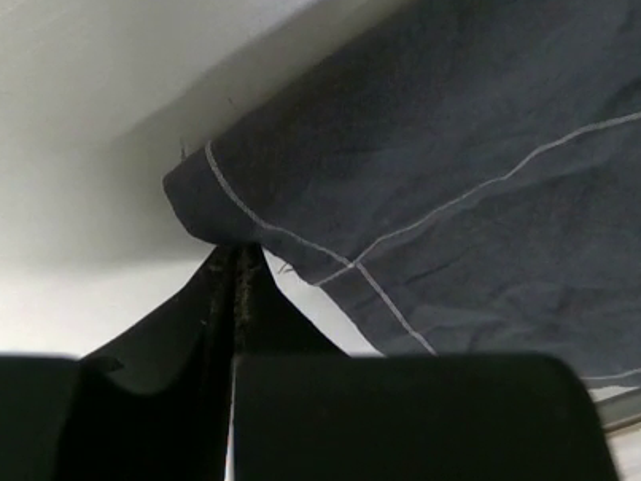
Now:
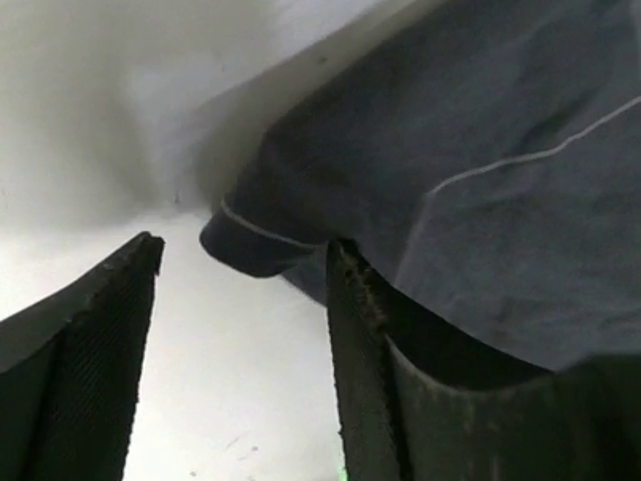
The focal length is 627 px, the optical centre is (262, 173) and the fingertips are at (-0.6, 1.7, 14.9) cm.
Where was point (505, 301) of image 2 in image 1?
[564, 291]
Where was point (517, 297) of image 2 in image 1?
[579, 285]
